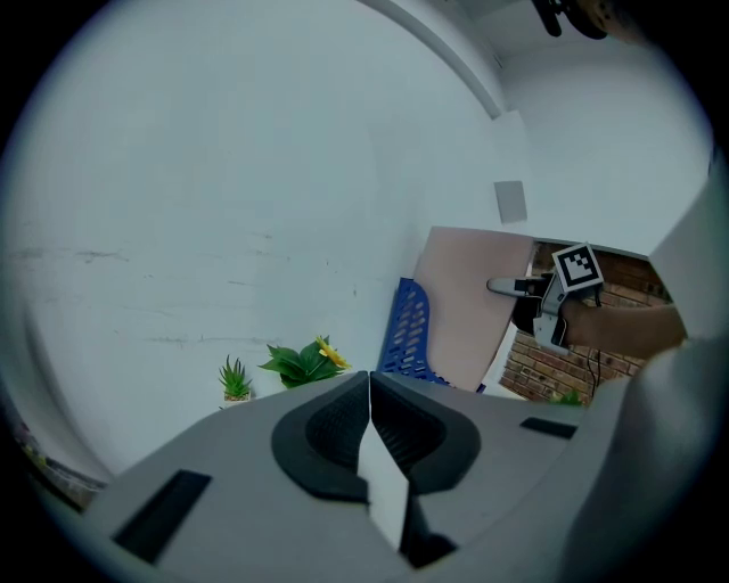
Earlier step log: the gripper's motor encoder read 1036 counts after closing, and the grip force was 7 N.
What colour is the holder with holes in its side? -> The holder with holes is blue.
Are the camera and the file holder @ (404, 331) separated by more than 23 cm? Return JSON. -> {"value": true}
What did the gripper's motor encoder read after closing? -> The gripper's motor encoder read 1036 counts after closing.
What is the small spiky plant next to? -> The small spiky plant is next to a leafy plant with a yellow flower.
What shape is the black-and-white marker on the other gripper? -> It is square.
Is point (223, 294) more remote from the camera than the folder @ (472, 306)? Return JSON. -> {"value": false}
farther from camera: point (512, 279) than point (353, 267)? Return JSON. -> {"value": false}
